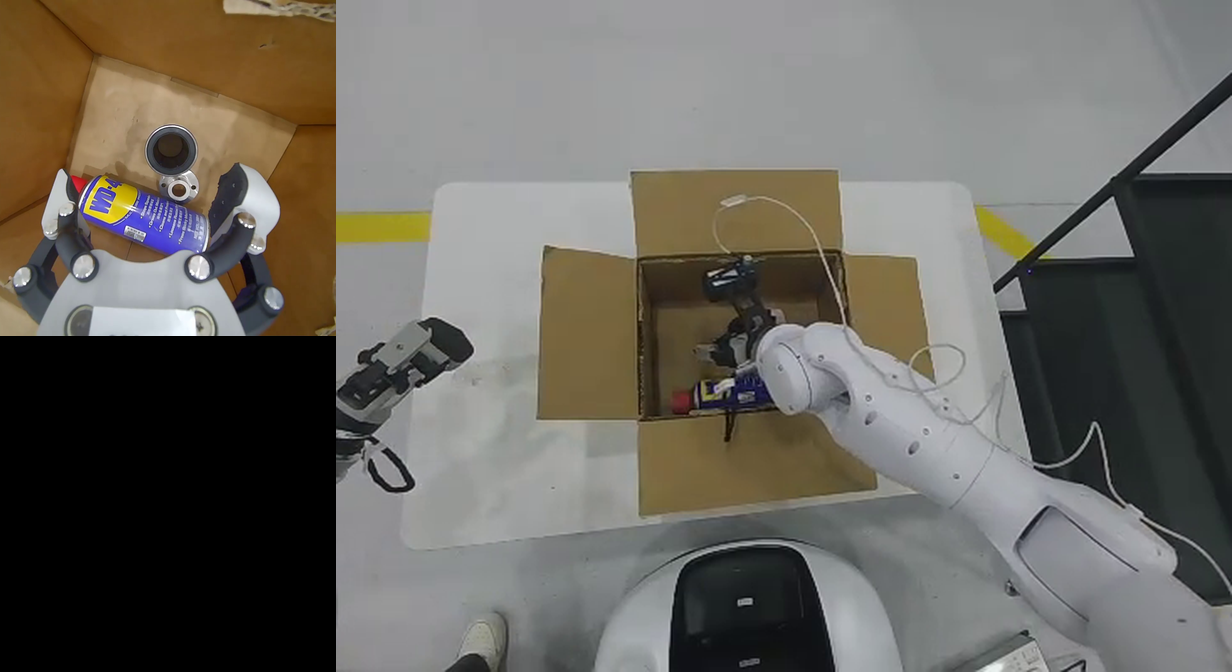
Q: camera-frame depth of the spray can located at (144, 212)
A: roughly 18 cm
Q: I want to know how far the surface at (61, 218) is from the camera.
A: roughly 8 cm
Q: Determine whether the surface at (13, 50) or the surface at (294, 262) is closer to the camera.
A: the surface at (13, 50)
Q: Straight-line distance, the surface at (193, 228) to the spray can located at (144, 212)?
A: roughly 6 cm
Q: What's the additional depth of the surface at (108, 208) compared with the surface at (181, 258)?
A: roughly 11 cm
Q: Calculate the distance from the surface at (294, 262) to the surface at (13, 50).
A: roughly 30 cm
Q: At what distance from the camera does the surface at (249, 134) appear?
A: roughly 21 cm
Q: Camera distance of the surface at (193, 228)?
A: roughly 18 cm
